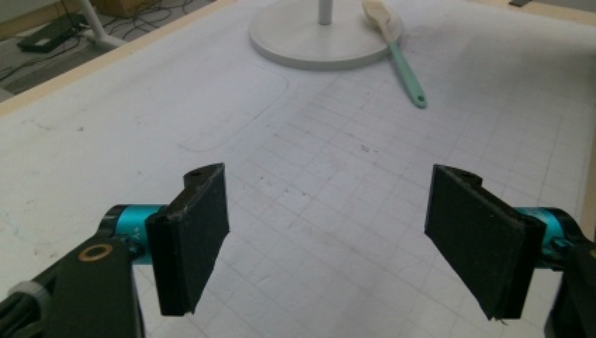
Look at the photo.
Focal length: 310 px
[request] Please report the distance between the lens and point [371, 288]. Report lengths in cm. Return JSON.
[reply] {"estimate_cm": 19.3}
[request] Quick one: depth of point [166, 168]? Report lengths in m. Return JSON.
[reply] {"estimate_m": 0.267}
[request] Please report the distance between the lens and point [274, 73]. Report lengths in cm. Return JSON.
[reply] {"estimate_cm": 35.8}
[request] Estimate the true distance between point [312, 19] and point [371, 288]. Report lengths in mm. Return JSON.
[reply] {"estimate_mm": 365}
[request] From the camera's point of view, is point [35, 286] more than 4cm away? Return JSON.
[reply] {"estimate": true}
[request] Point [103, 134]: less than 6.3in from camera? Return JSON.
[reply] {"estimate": false}
